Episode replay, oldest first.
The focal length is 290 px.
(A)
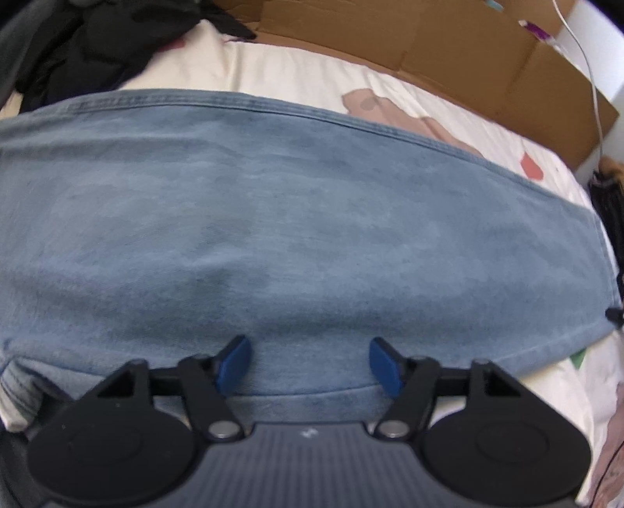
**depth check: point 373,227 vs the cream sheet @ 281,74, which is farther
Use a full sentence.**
Ranking point 373,227 and the cream sheet @ 281,74 by depth, the farther comes out as the cream sheet @ 281,74.

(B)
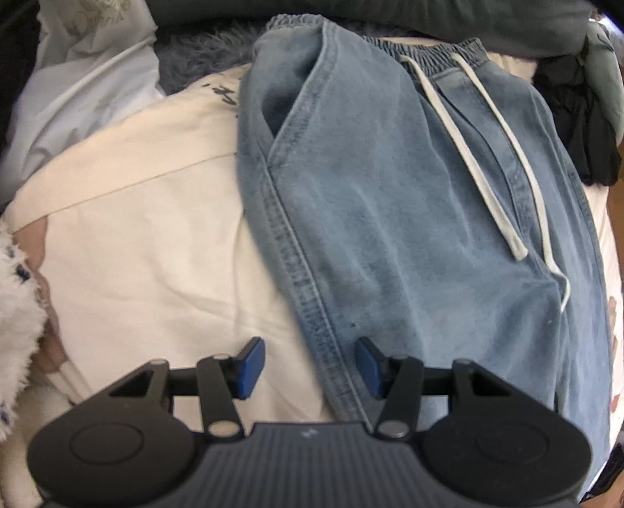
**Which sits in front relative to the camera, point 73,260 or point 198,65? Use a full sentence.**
Of the two, point 73,260 and point 198,65, the one nearest the camera is point 73,260.

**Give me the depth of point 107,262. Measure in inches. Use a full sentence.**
The distance between the camera and point 107,262 comes out to 5.3 inches.

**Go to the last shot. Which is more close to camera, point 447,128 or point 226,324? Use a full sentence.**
Looking at point 447,128 and point 226,324, what sits nearer the lens is point 226,324.

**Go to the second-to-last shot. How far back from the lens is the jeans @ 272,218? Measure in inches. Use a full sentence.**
From the lens, the jeans @ 272,218 are about 7.3 inches away.

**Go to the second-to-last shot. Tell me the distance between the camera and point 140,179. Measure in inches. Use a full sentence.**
Point 140,179 is at a depth of 6.7 inches.

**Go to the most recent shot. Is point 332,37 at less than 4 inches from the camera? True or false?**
false

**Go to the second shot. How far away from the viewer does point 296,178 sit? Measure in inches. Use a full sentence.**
Point 296,178 sits 5.9 inches from the camera.

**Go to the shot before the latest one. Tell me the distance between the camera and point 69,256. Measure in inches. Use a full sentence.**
The camera is separated from point 69,256 by 4.9 inches.

